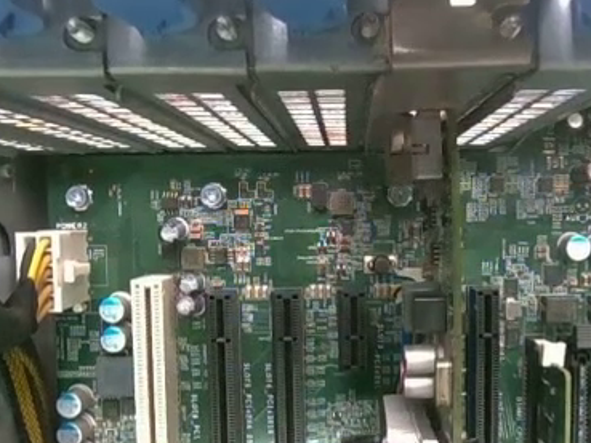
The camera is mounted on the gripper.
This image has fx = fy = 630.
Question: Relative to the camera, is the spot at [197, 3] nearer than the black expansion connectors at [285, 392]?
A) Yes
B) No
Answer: A

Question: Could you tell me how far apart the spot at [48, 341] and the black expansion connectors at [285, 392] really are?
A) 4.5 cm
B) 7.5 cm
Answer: B

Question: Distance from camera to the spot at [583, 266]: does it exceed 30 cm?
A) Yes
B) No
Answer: B

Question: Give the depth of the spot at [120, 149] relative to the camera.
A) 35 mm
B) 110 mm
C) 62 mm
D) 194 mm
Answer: D

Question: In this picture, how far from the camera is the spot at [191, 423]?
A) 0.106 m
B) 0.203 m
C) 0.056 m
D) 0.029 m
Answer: B

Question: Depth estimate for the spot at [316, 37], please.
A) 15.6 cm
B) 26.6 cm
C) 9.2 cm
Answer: C

